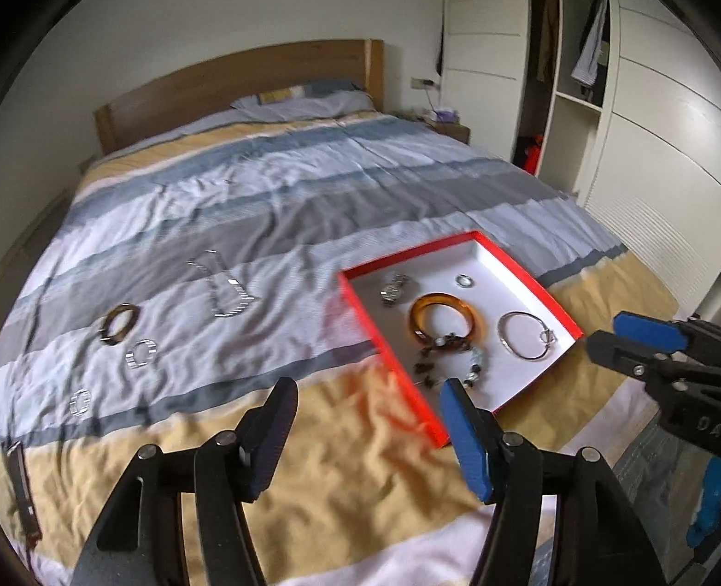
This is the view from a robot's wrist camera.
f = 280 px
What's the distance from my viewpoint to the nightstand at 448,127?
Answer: Roughly 1.556 metres
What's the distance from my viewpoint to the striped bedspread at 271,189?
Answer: Roughly 0.577 metres
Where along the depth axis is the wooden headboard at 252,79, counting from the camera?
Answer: Roughly 1.217 metres
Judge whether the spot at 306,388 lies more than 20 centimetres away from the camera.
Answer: Yep
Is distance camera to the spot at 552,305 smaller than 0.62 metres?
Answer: Yep
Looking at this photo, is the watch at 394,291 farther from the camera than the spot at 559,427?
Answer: Yep
